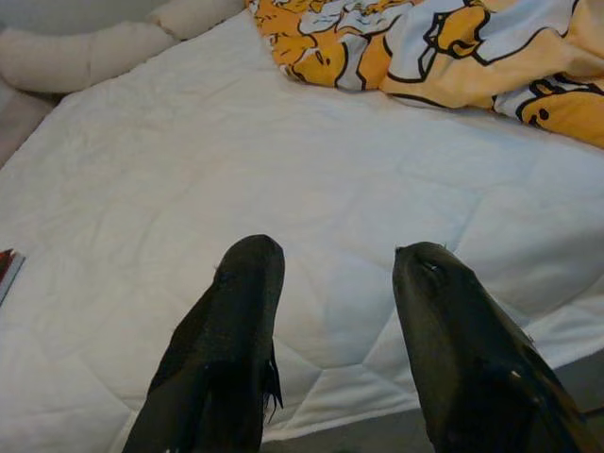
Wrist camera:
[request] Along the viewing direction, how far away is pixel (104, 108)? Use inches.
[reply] 39.0in.
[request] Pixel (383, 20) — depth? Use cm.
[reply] 65.5cm.
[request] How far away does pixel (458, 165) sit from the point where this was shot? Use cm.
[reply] 39.8cm.
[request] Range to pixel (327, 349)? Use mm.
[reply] 356mm.
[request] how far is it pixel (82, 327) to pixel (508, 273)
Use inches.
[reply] 17.9in.
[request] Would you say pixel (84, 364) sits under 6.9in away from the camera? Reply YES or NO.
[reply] NO.
